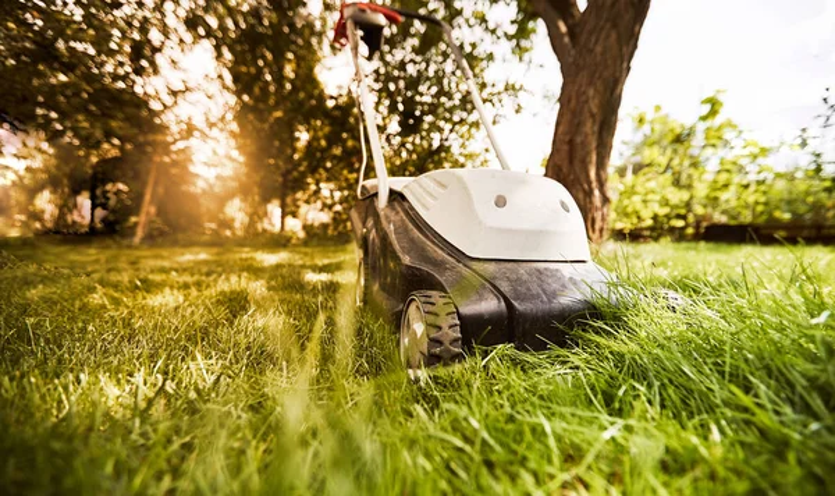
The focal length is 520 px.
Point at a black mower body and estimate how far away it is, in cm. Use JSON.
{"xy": [468, 280], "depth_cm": 107.4}
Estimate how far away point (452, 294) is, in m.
1.051
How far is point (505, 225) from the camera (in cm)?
114.1
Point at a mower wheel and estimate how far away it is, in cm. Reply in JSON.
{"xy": [429, 332], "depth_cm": 100.1}
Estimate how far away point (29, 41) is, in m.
1.284
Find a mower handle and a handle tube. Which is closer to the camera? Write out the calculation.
Mower handle: pixel (465, 75), depth ≈ 182.9 cm
Handle tube: pixel (369, 119), depth ≈ 155.4 cm
Compare the depths: 155.4 < 182.9
Closer to the camera: handle tube
